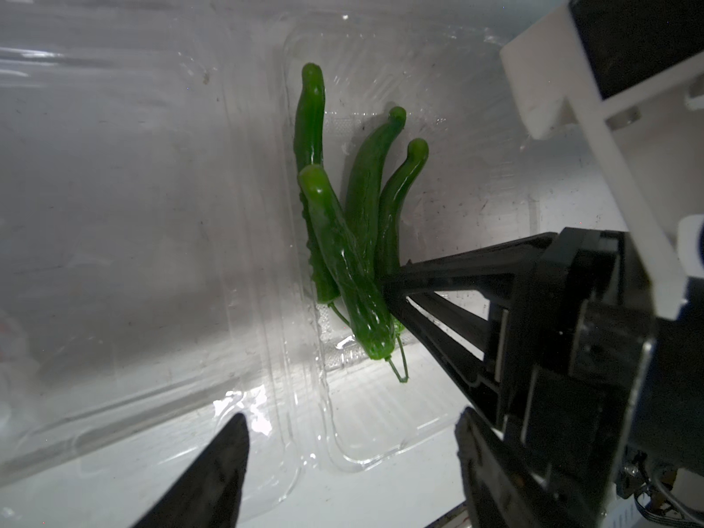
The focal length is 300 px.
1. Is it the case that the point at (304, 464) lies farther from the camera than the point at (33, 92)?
yes
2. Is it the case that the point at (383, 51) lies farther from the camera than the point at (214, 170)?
yes
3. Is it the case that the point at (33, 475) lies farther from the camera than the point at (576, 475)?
yes
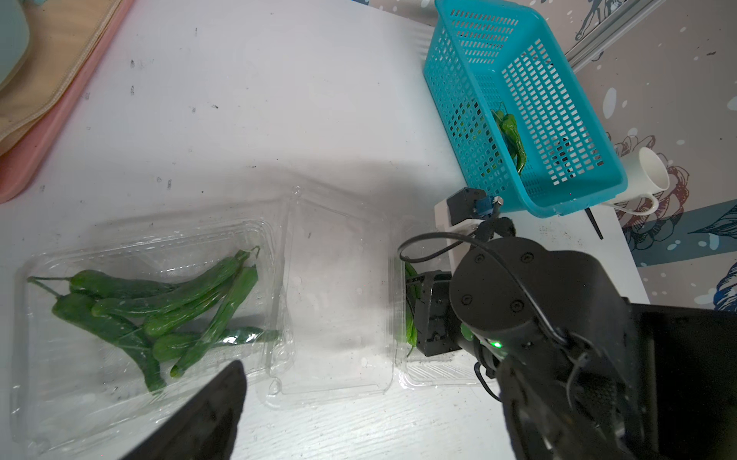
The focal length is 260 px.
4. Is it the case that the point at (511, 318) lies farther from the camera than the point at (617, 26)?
no
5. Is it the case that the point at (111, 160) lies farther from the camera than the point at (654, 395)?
yes
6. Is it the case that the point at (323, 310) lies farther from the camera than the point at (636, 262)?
no
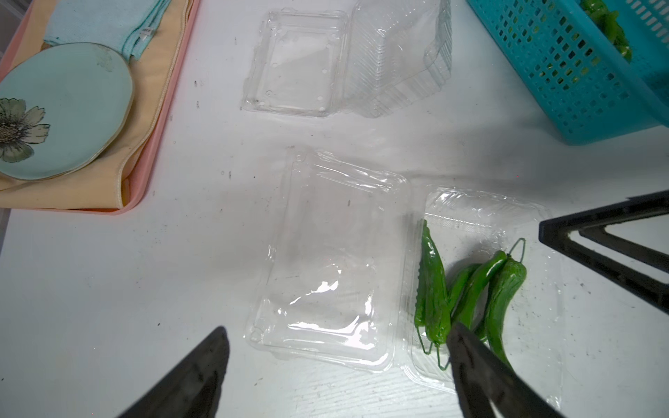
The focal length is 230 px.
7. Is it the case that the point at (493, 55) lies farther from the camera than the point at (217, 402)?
yes
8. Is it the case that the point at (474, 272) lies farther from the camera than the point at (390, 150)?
no
